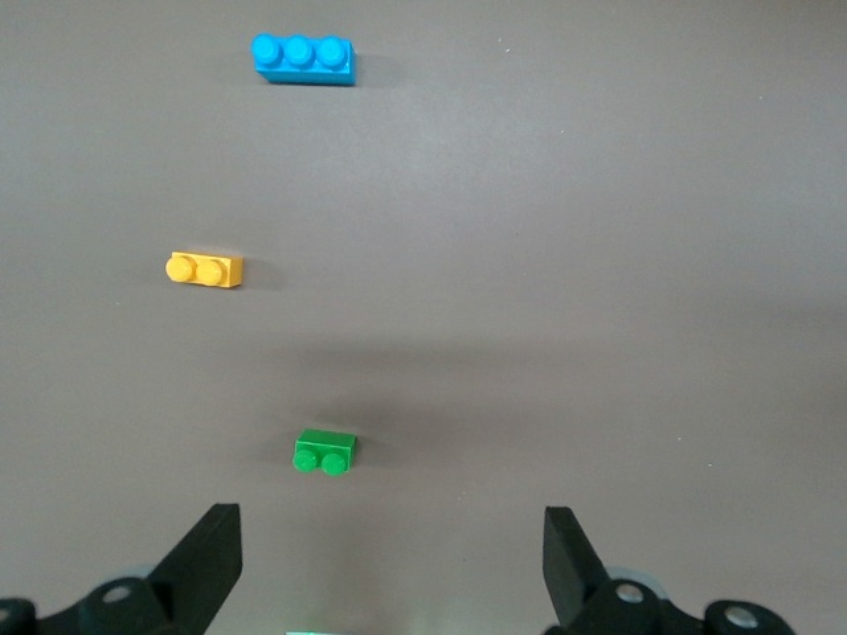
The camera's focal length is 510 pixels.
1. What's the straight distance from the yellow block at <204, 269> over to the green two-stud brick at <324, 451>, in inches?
Around 9.3 inches, point to point.
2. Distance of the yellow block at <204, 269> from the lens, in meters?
I'd say 0.531 meters.
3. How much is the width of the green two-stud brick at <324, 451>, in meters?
Just about 0.068 meters.
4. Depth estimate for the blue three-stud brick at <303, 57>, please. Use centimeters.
About 49.3 centimeters.
